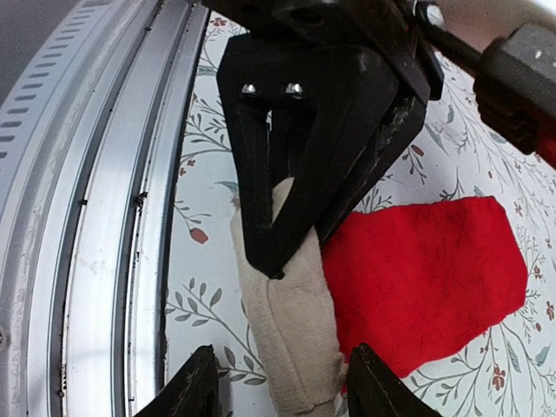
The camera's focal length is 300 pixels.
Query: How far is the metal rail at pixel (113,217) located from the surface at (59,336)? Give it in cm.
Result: 5.9 cm
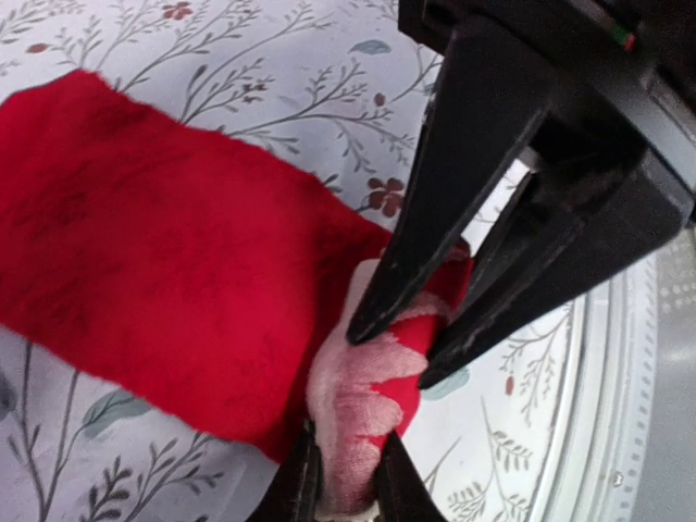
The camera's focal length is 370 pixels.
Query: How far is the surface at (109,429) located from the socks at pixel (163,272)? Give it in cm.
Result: 4.8 cm
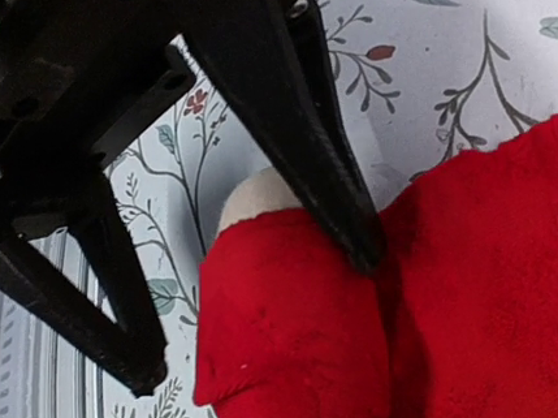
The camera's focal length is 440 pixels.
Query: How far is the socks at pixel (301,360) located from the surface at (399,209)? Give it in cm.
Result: 5.2 cm
